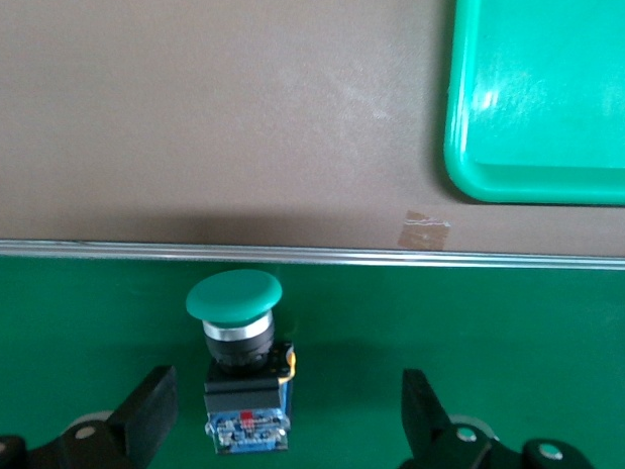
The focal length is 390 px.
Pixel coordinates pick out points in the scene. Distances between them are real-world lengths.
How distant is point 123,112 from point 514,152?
0.796 ft

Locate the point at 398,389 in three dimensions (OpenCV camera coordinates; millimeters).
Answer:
(44, 79, 197)

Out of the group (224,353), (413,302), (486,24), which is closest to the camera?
(224,353)

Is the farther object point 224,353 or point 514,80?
point 514,80

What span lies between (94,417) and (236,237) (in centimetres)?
12.5

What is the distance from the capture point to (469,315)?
190 mm

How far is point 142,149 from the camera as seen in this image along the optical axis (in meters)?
0.243

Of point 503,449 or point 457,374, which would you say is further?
point 457,374

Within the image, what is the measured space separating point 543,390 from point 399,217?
0.122 meters

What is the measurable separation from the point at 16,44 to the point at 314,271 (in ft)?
0.734

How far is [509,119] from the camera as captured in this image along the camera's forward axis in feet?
0.780

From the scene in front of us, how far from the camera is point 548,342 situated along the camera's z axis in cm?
19.2

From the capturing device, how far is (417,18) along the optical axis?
8.95 inches

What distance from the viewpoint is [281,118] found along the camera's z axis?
239 millimetres

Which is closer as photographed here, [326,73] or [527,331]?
[527,331]

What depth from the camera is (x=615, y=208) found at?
24.6 cm

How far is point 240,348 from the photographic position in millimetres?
163

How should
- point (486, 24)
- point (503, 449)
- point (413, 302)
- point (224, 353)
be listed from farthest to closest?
point (486, 24) > point (413, 302) > point (224, 353) > point (503, 449)

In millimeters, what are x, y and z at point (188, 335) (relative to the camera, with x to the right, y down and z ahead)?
(-66, 53, 208)

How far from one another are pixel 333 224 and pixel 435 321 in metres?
0.090

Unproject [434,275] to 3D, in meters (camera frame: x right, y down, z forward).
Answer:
(0.059, 0.020, 0.187)

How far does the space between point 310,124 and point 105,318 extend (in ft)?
0.523

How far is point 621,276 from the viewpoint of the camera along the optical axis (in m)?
0.187
